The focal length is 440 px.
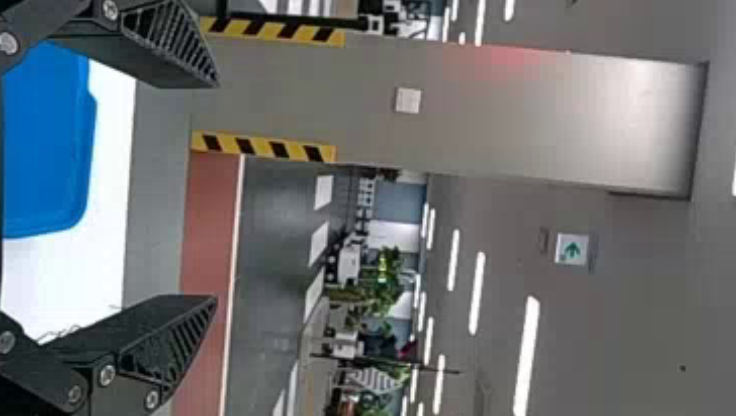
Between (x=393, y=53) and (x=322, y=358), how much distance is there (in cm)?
534.3

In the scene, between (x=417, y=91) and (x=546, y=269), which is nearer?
(x=417, y=91)

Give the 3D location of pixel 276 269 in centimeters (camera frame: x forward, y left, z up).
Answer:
(414.5, 86.3, -57.8)

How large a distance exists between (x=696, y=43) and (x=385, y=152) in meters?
1.74

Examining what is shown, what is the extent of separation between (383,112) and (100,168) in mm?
1830

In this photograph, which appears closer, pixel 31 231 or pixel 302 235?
pixel 31 231

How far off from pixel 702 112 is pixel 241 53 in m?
2.37

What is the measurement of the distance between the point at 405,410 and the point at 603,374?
491.0cm

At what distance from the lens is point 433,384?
6820mm

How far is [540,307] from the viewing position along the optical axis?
3.93 metres

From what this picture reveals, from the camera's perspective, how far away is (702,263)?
2.10 metres

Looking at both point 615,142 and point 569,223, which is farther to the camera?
point 569,223

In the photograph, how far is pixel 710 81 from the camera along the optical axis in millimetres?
2126

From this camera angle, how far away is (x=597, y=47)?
129.80 inches

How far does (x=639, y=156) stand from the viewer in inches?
86.74

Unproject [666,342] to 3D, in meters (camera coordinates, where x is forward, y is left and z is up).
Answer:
(2.313, -1.578, -0.712)

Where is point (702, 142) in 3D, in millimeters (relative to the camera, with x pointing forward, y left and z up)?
(2146, -1673, 329)

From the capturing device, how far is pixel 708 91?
2131 millimetres

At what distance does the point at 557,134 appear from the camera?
2.21 meters

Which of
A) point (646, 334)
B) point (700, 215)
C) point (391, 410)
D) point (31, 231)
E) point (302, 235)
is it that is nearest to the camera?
point (31, 231)

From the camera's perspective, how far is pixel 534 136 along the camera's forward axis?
221.7 cm

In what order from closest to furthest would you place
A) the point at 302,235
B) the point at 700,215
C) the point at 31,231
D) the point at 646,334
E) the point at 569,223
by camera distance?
the point at 31,231 → the point at 700,215 → the point at 646,334 → the point at 569,223 → the point at 302,235

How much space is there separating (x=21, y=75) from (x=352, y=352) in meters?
6.74
